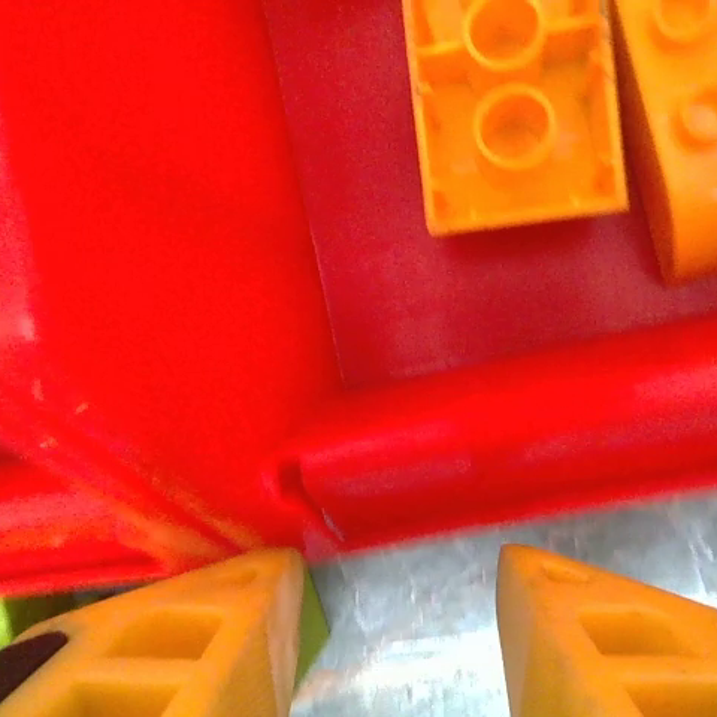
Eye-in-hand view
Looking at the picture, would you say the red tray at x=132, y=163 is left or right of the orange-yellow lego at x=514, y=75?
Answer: left
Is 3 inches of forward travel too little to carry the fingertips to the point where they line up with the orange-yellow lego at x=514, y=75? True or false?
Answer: false
